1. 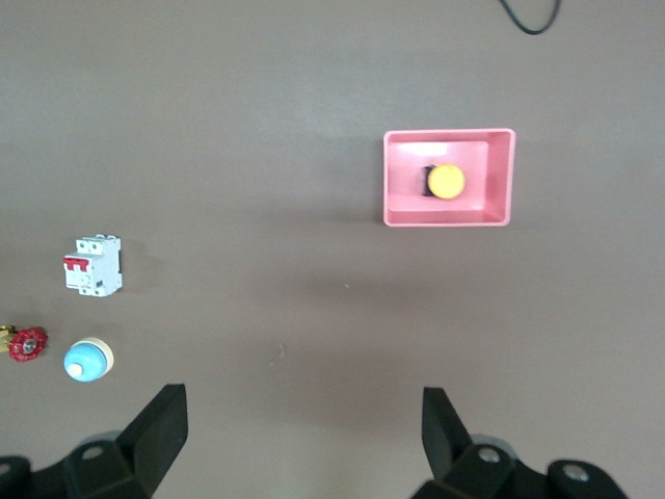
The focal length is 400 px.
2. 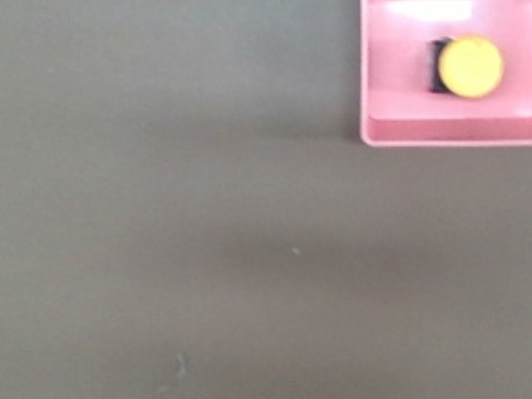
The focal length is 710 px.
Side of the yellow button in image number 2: right.
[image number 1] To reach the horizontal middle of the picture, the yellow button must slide left.
